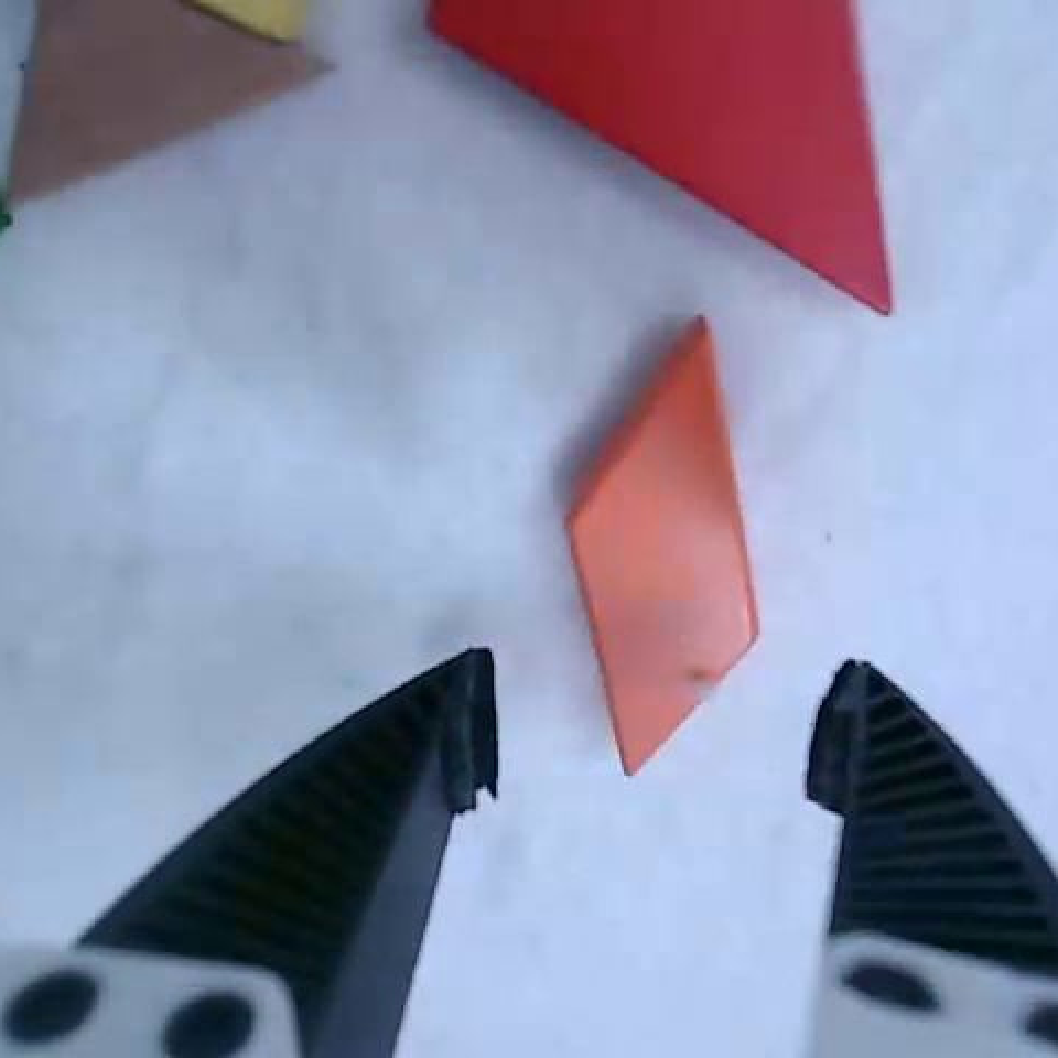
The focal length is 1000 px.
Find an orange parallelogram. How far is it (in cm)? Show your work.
Position in the image: (666, 554)
Opposite edges: (573, 562), (744, 532)
Span in pixels = √((744 − 573)² + (562 − 532)²) = 174 px
Actual span ≈ 2.8 cm
Depth = focal length × actual span / span in pixels = 1000 × 2.8 / 174 = 16.1 cm
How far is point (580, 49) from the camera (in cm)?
12.6
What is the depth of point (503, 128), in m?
0.134
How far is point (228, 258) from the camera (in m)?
0.142
